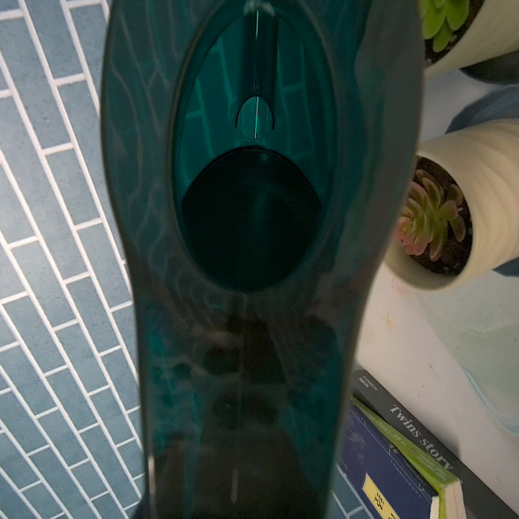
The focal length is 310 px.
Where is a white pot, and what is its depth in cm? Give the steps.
Position in the image: (507, 161)
Edges: (445, 135), (502, 264)
Span in the image = sqrt((502 - 445)^2 + (264 - 135)^2) = 141 px
Actual span: about 9.2 cm
Distance from the camera = focal length * actual span / span in the image = 310 * 9.2 / 141 = 20.2 cm
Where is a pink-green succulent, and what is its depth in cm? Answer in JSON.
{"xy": [430, 213], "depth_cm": 23.4}
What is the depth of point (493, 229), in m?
0.193
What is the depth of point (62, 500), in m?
0.570
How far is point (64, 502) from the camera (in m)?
0.574
